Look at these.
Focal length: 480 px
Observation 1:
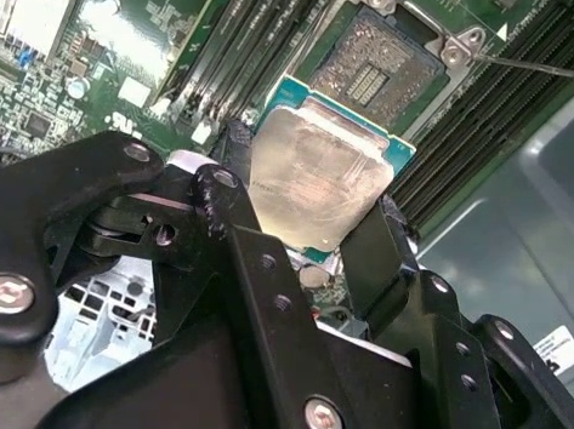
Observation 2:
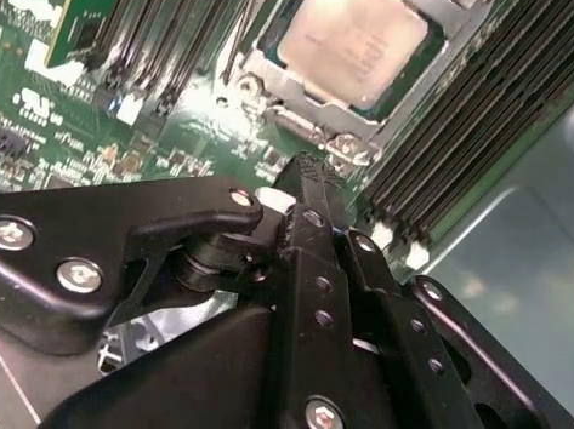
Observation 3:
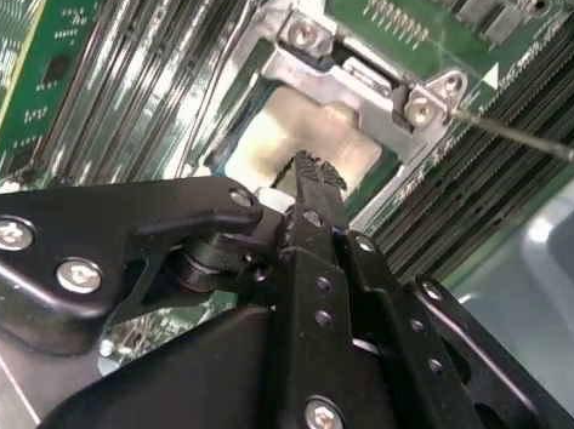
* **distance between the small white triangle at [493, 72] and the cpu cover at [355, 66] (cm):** 4.6
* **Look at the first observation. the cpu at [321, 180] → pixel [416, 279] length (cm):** 4.2
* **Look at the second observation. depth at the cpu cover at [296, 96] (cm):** 18.3
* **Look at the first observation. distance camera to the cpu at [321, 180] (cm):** 14.4
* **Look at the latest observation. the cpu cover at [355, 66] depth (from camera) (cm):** 14.9
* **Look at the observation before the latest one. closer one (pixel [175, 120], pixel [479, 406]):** pixel [479, 406]
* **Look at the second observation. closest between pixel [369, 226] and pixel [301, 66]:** pixel [301, 66]
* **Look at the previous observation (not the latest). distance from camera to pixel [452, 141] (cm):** 19.7
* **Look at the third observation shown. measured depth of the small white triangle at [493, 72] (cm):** 15.6
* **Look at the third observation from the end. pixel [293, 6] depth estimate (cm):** 21.8
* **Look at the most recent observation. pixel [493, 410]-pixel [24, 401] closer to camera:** pixel [24, 401]
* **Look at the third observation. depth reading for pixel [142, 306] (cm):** 9.8
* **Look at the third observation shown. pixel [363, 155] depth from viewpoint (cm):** 16.3
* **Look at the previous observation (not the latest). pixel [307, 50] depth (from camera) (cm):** 17.3
